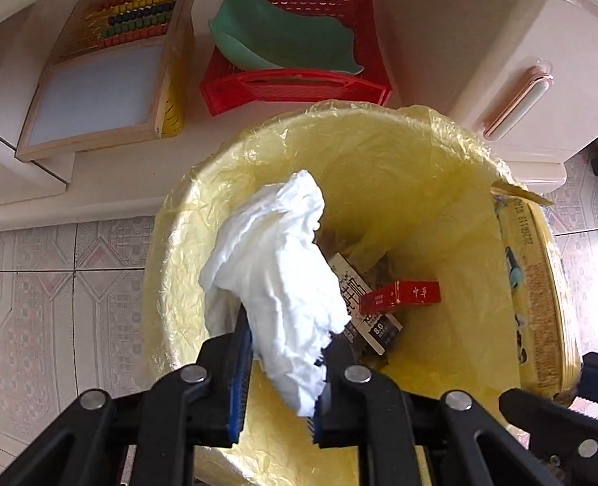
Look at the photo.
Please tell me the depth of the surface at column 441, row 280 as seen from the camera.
The surface at column 441, row 280 appears at a camera distance of 31.6 cm.
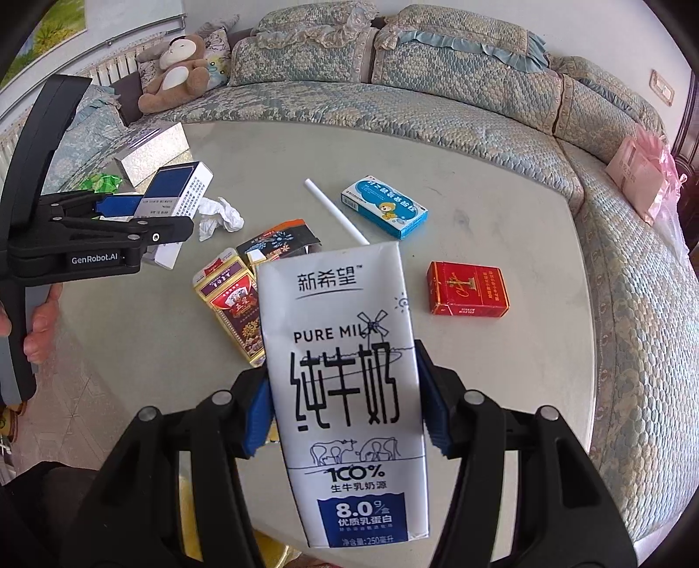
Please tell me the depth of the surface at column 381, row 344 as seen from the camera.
The surface at column 381, row 344 appears at a camera distance of 8.4 cm.
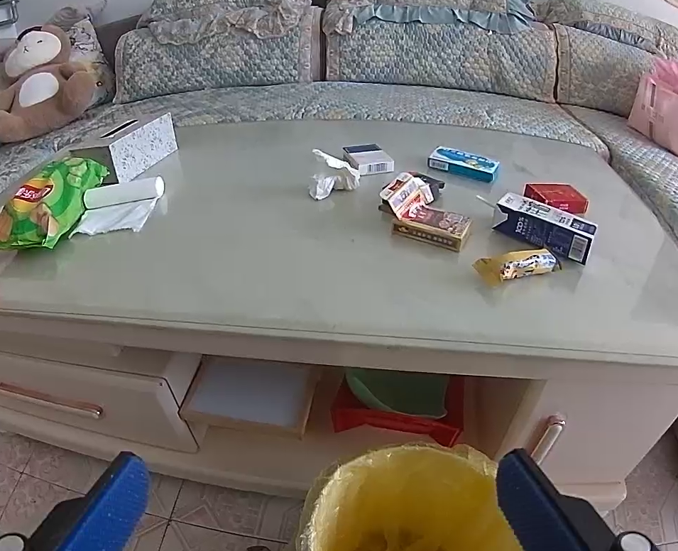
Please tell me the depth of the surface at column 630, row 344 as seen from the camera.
The surface at column 630, row 344 appears at a camera distance of 37.1 cm.
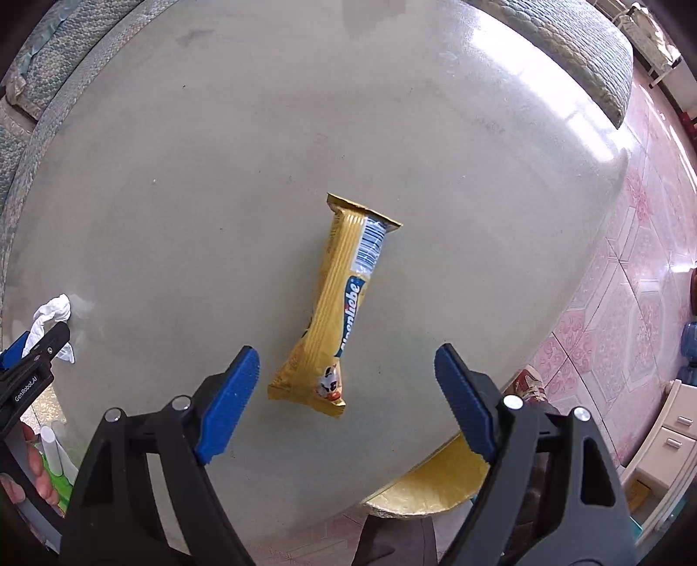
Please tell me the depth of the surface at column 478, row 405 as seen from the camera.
The surface at column 478, row 405 appears at a camera distance of 7.5 cm.
